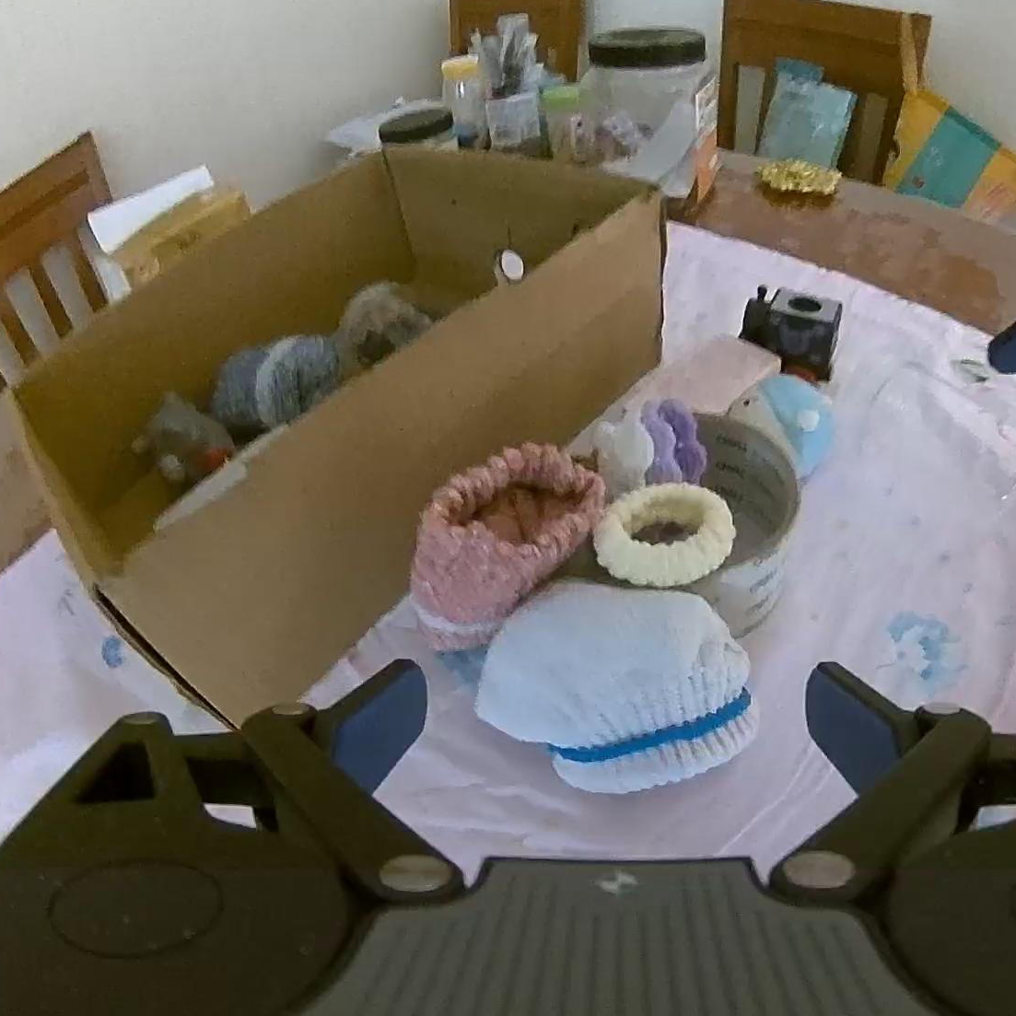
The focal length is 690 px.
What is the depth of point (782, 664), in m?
0.250
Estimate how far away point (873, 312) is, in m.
0.399
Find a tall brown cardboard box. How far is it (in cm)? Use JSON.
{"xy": [253, 593], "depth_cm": 21.1}
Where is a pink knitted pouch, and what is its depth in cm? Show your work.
Pixel: (509, 518)
Edges: (417, 614), (568, 456)
Size in pixels = √((568 − 417)² + (614 − 456)²) = 219 px
Actual size ≈ 7.2 cm
Depth = focal length × actual size / size in pixels = 690 × 7.2 / 219 = 22.7 cm
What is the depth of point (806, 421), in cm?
28.0
